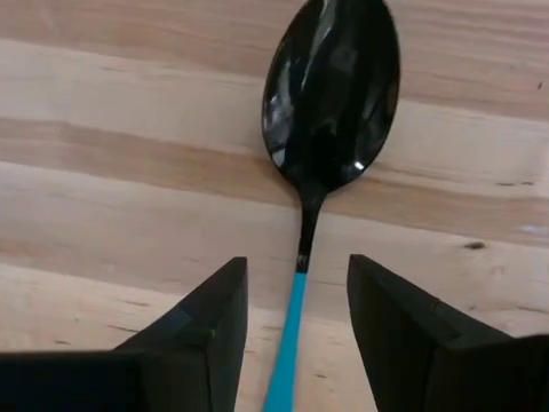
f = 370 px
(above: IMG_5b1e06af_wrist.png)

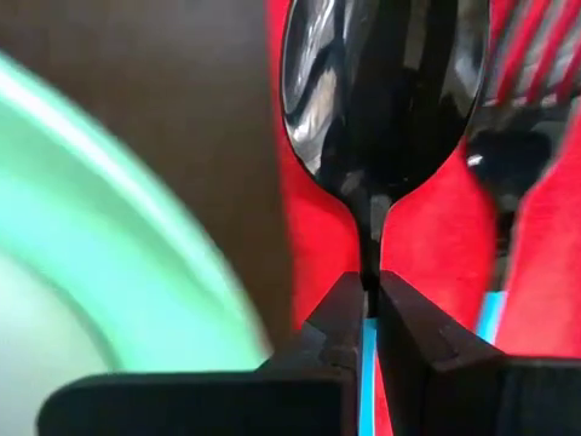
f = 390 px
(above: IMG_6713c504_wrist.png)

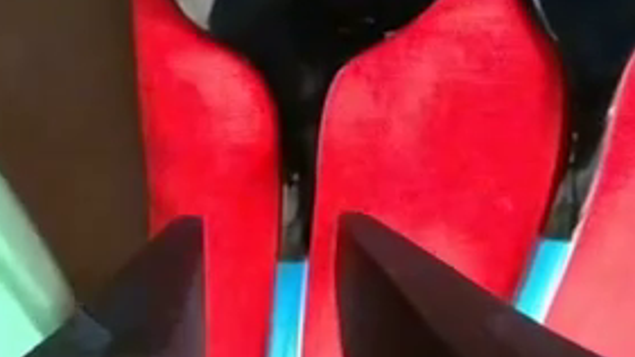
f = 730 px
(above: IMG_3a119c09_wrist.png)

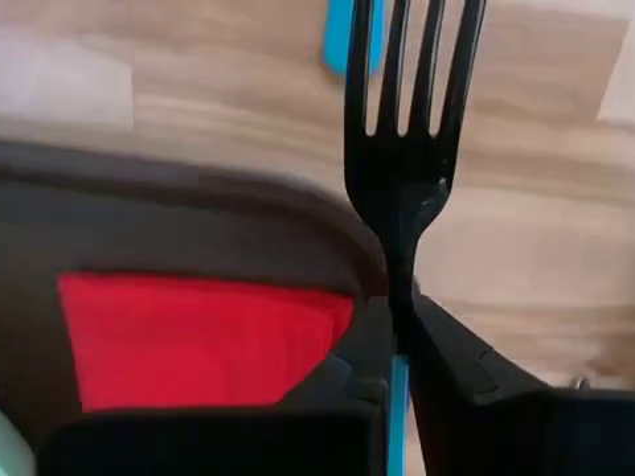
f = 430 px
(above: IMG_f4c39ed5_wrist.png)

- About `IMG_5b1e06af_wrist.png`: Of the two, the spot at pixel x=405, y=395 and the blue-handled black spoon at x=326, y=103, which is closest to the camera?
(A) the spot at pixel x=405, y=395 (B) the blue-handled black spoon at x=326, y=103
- (A)
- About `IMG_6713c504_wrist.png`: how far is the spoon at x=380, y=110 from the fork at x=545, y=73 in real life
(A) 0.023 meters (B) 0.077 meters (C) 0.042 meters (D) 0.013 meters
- (C)
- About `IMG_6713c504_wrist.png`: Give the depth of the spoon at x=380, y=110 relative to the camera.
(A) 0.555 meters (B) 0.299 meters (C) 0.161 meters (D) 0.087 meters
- (D)
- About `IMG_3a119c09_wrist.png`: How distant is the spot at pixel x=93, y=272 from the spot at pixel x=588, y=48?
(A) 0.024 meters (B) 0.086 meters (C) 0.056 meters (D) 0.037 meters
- (B)
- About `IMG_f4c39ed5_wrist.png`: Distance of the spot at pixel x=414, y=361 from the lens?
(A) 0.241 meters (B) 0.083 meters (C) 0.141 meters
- (B)
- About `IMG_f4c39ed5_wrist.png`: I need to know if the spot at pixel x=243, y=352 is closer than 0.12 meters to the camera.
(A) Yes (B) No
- (B)
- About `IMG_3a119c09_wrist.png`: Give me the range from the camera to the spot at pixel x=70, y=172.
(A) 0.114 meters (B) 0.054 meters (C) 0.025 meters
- (A)
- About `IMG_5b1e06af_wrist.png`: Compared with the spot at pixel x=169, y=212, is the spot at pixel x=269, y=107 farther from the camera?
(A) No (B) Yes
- (A)
